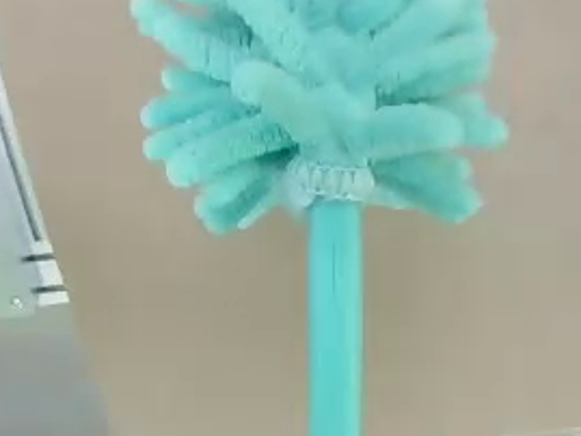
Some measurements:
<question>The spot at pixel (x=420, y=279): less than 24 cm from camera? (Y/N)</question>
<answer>N</answer>
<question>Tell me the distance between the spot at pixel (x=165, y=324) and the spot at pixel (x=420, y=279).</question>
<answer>It's about 15.3 cm.</answer>
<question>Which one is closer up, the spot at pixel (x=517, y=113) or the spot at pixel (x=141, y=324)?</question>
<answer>That would be the spot at pixel (x=517, y=113).</answer>
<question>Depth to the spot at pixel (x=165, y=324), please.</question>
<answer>Maybe 46.0 cm.</answer>
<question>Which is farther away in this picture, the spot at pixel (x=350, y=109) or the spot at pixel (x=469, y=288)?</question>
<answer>The spot at pixel (x=469, y=288) is the farther one.</answer>
